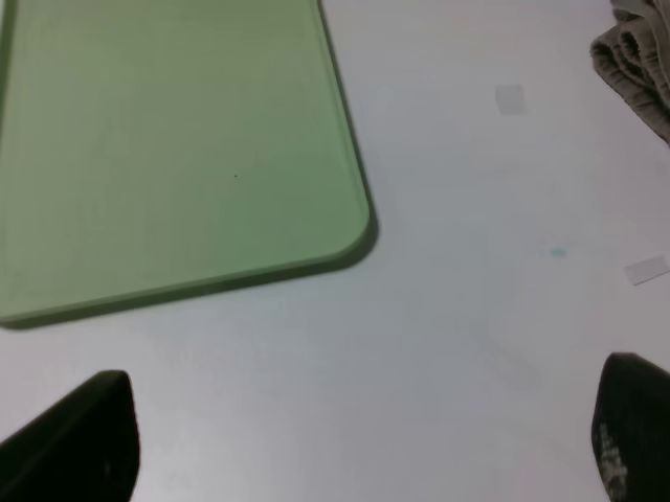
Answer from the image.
> the surface at (573,225) further than 20 centimetres from cam
yes
> Give the 3D distance separating the surface at (494,116) and the jeans @ (640,63). A rough figure will do. Don't use digits.
ten centimetres
> What's the spatial distance between the surface at (405,91) and the surface at (563,310)? A rough figure will do. Don't use digits.
eighteen centimetres
> What's the depth to the jeans @ (640,63)? A rough figure will do. Don't use digits.
forty-one centimetres
> Distance of the surface at (183,367) from the lens? A rough figure will do. Don't use digits.
thirty-five centimetres
> Is the camera more than 50 centimetres away from the surface at (621,309)?
no
> distance from camera to the surface at (563,310)? A rough figure will do. Don't use digits.
thirty-five centimetres
